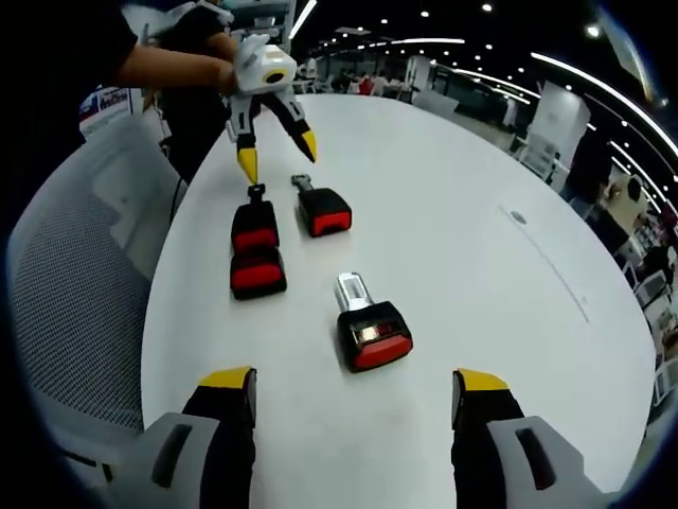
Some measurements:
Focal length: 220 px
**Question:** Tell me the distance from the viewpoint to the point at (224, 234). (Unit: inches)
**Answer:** 10.0 in.

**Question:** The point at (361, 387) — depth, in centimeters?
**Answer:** 15.8 cm.

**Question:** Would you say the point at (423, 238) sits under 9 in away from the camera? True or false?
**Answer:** False.

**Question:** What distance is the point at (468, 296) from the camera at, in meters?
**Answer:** 0.224 m.

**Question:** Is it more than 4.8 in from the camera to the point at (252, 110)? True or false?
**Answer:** True.

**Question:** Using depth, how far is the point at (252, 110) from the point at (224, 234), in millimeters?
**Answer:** 205 mm.

